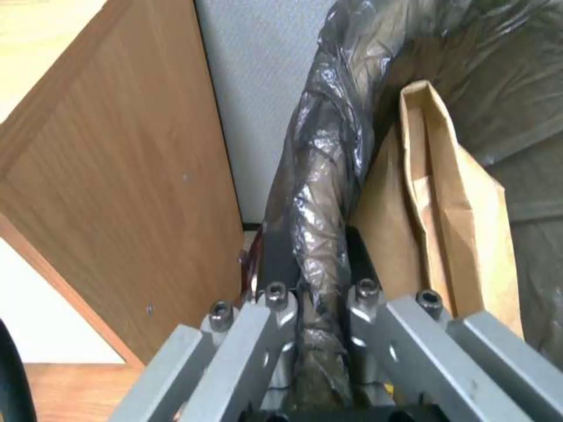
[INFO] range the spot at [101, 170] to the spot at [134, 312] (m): 0.093
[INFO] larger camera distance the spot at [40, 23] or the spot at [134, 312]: spot at [134, 312]
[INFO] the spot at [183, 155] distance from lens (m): 0.351
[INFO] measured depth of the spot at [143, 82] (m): 0.269
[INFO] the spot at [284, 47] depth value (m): 0.374
